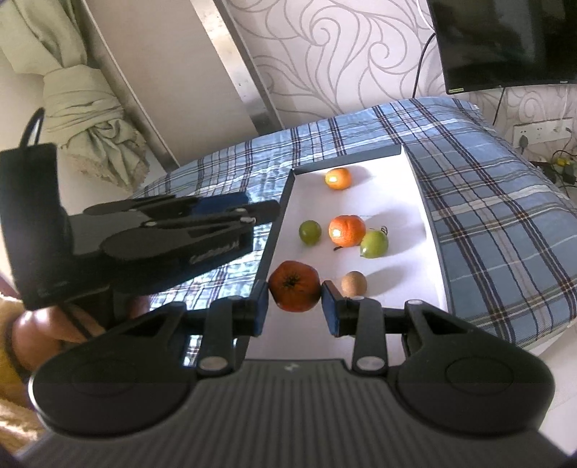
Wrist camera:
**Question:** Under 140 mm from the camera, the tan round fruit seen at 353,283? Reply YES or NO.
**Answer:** NO

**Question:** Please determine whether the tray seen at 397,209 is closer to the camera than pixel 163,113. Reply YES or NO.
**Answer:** YES

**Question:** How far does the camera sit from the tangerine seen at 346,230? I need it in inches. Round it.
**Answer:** about 11 in

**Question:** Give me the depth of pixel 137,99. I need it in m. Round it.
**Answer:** about 0.62 m

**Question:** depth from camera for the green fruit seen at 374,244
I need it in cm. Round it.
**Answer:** about 26 cm

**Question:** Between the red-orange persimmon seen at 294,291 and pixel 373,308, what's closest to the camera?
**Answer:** pixel 373,308

